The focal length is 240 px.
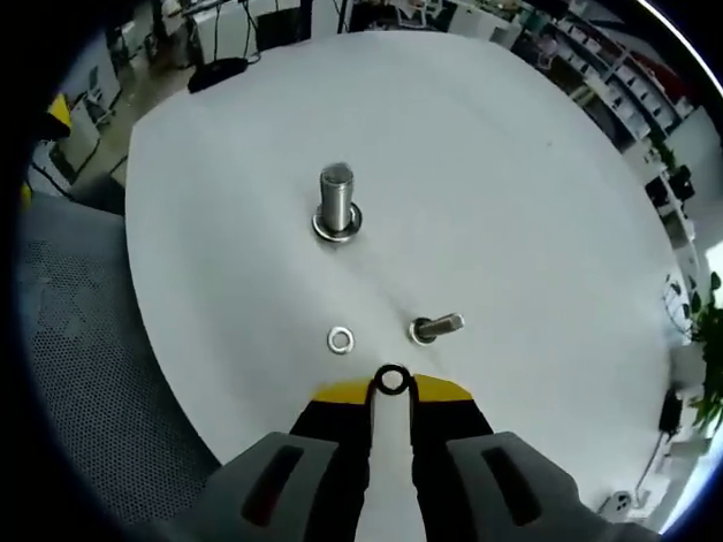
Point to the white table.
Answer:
(514, 178)

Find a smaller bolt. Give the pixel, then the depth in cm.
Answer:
(436, 328), 13.4 cm

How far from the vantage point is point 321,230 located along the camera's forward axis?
0.174 m

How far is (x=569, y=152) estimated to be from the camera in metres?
0.295

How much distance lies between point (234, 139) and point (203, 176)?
0.185 feet

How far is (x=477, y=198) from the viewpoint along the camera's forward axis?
21.9 centimetres

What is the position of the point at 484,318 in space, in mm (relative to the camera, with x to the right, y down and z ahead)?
(100, 39, 180)

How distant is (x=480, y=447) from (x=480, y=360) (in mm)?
132

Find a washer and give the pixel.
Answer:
(392, 380)

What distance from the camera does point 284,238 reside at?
0.612 ft

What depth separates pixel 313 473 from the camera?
0.046 m

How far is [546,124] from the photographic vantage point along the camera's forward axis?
31.3 cm

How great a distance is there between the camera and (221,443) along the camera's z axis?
130 mm

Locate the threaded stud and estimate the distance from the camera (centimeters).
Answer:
(336, 201), 14.4 centimeters

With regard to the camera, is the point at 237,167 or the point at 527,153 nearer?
the point at 237,167

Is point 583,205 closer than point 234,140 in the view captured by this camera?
No

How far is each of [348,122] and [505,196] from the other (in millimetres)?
194

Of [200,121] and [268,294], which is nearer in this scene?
[268,294]

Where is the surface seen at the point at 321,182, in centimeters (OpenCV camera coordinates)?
(-2.3, -5.0, 13.0)

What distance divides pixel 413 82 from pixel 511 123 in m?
0.170

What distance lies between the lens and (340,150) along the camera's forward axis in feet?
0.726
